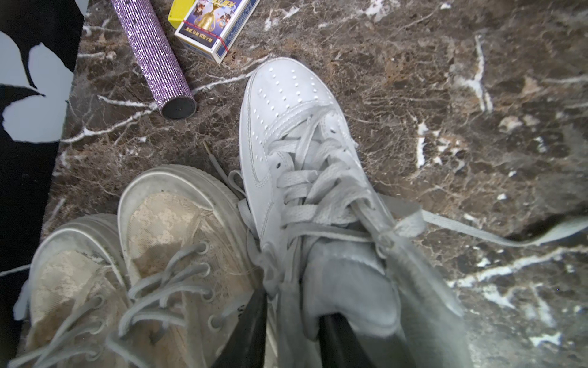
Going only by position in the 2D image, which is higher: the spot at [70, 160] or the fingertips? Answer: the spot at [70, 160]
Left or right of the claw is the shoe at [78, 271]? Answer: left
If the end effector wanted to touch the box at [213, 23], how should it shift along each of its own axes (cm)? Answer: left: 8.3; up: 12.7; forward: 21.4
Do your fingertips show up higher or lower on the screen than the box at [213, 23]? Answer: lower
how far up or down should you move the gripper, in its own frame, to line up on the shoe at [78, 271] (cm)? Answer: down: 5.2
